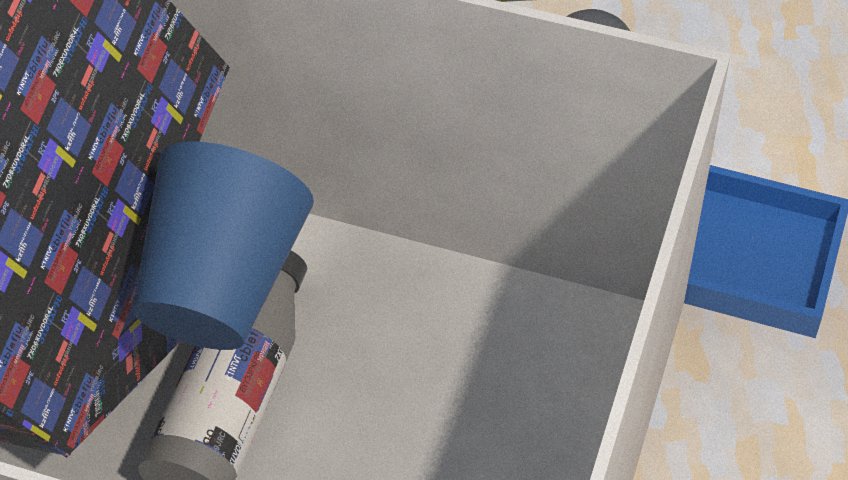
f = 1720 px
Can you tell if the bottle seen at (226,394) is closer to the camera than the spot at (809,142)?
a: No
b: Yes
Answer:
b
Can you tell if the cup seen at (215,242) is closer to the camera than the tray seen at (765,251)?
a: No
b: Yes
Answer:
b
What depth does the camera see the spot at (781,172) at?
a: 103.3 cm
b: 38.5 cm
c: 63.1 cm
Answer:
a
